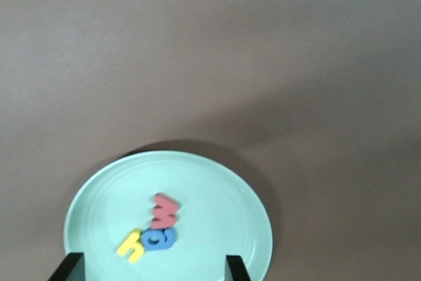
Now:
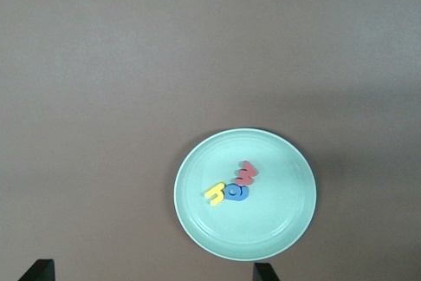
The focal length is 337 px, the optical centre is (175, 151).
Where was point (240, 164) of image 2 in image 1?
[151, 199]
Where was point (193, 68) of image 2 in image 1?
[36, 80]
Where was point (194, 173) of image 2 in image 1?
[94, 227]
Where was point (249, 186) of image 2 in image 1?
[173, 226]
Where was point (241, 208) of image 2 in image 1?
[174, 256]
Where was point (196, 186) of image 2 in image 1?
[103, 242]
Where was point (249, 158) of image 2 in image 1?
[162, 188]
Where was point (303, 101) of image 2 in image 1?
[215, 85]
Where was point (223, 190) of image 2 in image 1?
[139, 240]
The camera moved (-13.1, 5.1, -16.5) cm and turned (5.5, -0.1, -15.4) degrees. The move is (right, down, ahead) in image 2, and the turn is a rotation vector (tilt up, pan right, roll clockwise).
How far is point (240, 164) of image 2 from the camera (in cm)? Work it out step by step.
In image 1: (151, 199)
Lens distortion: small
With the camera's turn undone = (151, 199) rotated by (-5.5, 0.1, 15.4) degrees = (135, 224)
Disparity in x = 135 − 240 = -105 px
Pixels from centre = 135 − 175 = -40 px
Depth = (focal length × move right − pixels from centre × move ahead) ÷ disparity = (337 × (-13.1) − (-40) × (-16.5)) ÷ (-105) = (-4414.7 − 660) ÷ (-105) = -5074.7 ÷ (-105) = 48.3 cm
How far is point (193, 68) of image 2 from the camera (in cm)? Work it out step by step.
In image 1: (36, 80)
Lens distortion: small
With the camera's turn undone = (36, 80) rotated by (-5.5, 0.1, 15.4) degrees = (59, 80)
Disparity in x = 59 − 193 = -134 px
Pixels from centre = 59 − 175 = -116 px
Depth = (focal length × move right − pixels from centre × move ahead) ÷ disparity = (337 × (-13.1) − (-116) × (-16.5)) ÷ (-134) = (-4414.7 − 1914) ÷ (-134) = -6328.7 ÷ (-134) = 47.2 cm
